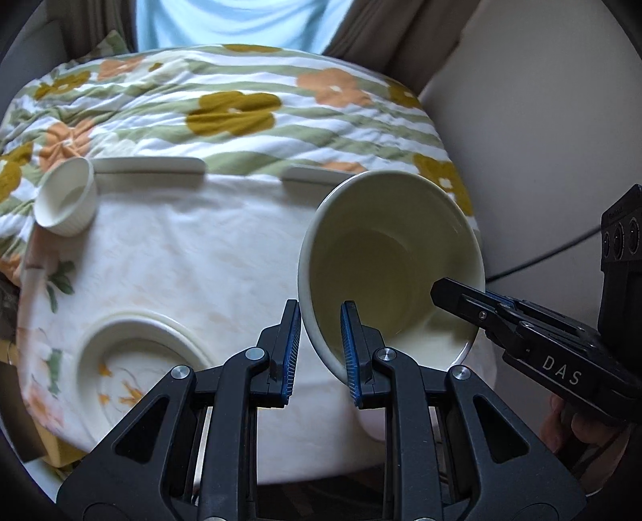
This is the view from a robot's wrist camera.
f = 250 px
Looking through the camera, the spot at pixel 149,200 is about 27.6 cm away.
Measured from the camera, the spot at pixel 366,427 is 24.5 cm away.
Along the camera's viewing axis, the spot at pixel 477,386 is 5.6 cm out.
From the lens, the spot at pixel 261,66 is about 77.8 cm away.
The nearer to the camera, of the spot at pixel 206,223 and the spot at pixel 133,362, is the spot at pixel 133,362.
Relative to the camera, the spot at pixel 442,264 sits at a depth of 15.4 cm.
